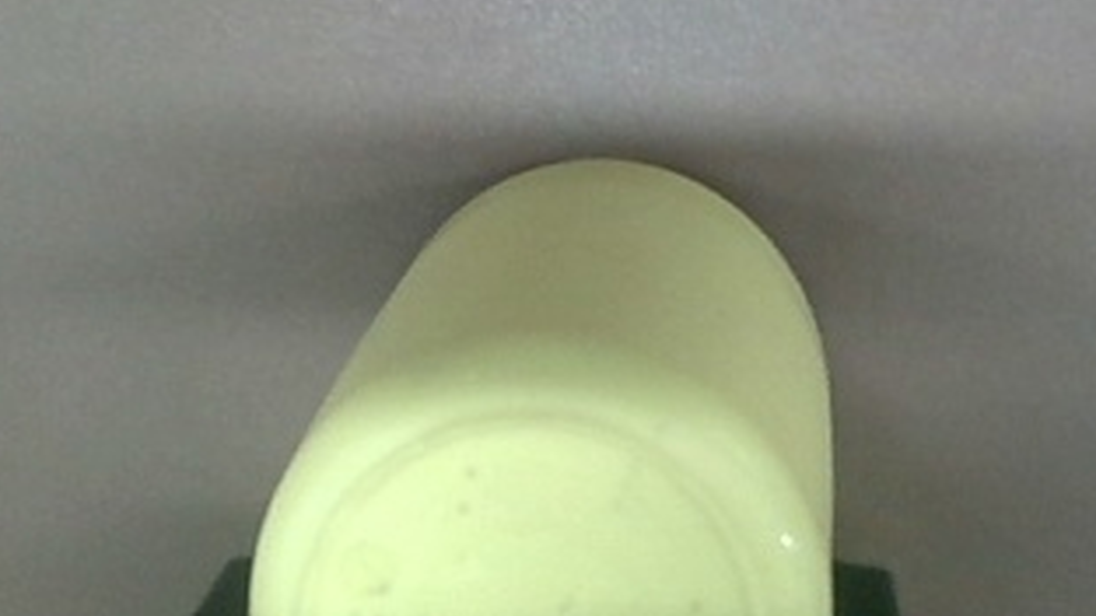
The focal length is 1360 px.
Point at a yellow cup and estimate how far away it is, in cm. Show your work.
Pixel: (544, 565)
Endpoints: (260, 535), (828, 535)
Size in the image = 828 - 260 = 568 px
Actual size ≈ 5.6 cm
Depth = focal length · actual size / size in the image = 1360 · 5.6 / 568 = 13.4 cm
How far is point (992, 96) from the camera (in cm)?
20.7
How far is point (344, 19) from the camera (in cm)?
21.0
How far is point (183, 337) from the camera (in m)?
0.213
